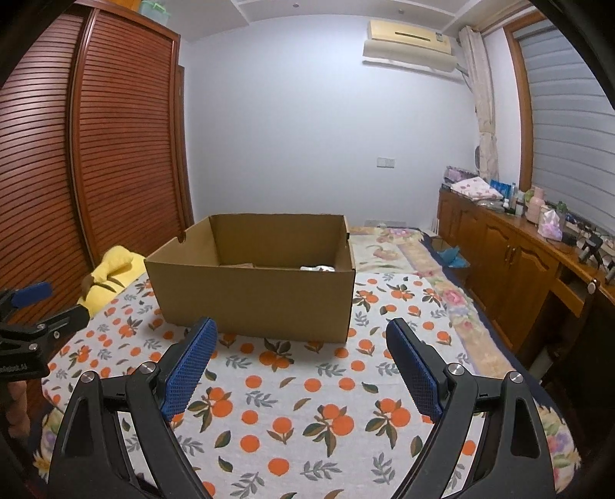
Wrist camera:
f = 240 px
Weighing the yellow plush toy @ x=108, y=276 against the floral bedspread @ x=408, y=253 for camera distance, the nearer is the yellow plush toy.
Measured in 3D, the distance from the floral bedspread @ x=408, y=253 to the yellow plush toy @ x=108, y=276 is 1.392 meters.
The open brown cardboard box @ x=254, y=296 sits 0.300 meters from the camera.
The orange-print cloth @ x=292, y=388 has a depth from the camera of 0.258 meters.
Measured from the camera, the spot at pixel x=330, y=156 is 2.035 meters away.
Weighing the spot at pixel x=210, y=289 against the spot at pixel x=320, y=176 for camera distance, the nearer is the spot at pixel x=210, y=289.
The range from the camera to the spot at pixel x=187, y=436 is 0.182 meters.
